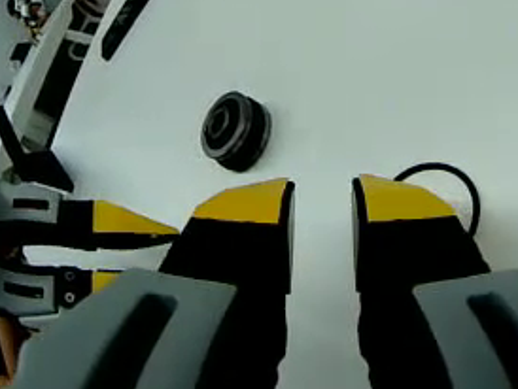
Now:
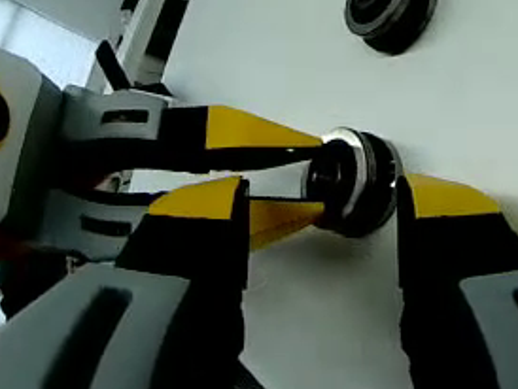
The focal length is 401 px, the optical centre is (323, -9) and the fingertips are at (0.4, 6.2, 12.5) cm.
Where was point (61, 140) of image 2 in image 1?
out of view
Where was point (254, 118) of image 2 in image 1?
[128, 211]
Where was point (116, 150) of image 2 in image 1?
[24, 229]
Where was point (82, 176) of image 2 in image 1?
out of view
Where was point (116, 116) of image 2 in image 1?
[23, 202]
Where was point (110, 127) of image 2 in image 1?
[19, 211]
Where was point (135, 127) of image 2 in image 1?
[38, 213]
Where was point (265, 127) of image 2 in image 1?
[136, 219]
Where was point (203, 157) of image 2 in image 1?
[90, 238]
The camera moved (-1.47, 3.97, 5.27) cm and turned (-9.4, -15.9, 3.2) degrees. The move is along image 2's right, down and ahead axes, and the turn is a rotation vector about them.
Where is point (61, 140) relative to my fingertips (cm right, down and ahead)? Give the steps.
In image 1: out of view, so can't triangulate
Estimated depth ~ 14.8 cm
Right of the camera ~ -12.2 cm
Down from the camera ~ 6.9 cm
From the fingertips = (right, down, depth) - fingertips = (-12.2, 6.9, 14.8) - (0.4, 6.2, 12.5) = (-12.6, 0.7, 2.3) cm
Would closing now pinch that exact spot? no
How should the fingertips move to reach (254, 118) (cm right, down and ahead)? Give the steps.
In image 1: (128, 211)
Lens distortion: too large to triangulate
Estimated depth ~ 15.3 cm
Right of the camera ~ -2.8 cm
Down from the camera ~ 5.0 cm
From the fingertips = (right, down, depth) - fingertips = (-2.8, 5.0, 15.3) - (0.4, 6.2, 12.5) = (-3.2, -1.2, 2.8) cm
Would closing now pinch that exact spot? no
